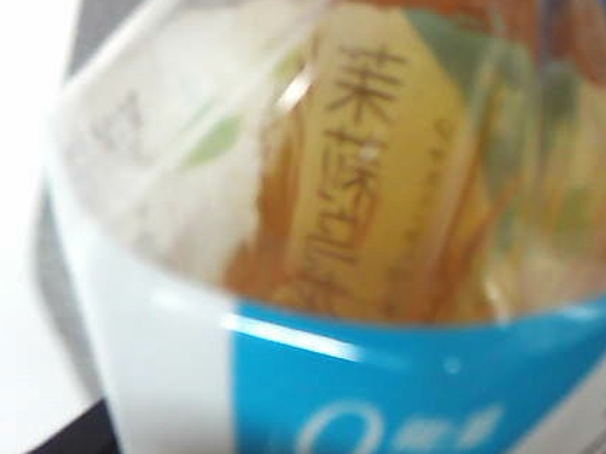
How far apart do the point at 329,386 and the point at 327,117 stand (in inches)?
7.00

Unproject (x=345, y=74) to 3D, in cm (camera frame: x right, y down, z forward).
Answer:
(1.5, -5.5, 23.4)

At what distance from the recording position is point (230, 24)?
293 millimetres

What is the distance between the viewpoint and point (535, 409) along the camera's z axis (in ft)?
0.302

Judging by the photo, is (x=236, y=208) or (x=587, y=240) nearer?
(x=587, y=240)

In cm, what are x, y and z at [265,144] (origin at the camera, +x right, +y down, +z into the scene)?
(-1.4, -3.1, 25.0)

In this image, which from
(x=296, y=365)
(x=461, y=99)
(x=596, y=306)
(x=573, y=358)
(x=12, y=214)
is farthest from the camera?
(x=12, y=214)

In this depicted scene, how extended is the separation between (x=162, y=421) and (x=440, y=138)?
0.150 m

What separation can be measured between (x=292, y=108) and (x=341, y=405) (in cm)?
19.9

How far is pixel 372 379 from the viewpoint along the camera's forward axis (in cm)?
5.7

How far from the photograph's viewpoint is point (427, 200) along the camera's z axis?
20.1cm

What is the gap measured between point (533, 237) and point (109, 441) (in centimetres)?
13.9

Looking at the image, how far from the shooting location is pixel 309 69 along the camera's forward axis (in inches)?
9.78

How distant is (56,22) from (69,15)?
0.51 inches

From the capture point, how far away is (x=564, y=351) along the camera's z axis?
0.106m

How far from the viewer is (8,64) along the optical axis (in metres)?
0.594

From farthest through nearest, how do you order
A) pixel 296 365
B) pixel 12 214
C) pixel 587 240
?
pixel 12 214, pixel 587 240, pixel 296 365

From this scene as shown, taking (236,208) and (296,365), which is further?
(236,208)

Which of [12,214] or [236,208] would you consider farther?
[12,214]

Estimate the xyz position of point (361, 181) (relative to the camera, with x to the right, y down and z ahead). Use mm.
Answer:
(19, -15, 207)

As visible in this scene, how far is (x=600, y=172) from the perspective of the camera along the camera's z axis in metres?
0.197

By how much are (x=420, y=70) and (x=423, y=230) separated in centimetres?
5.9

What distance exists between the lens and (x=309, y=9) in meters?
0.262
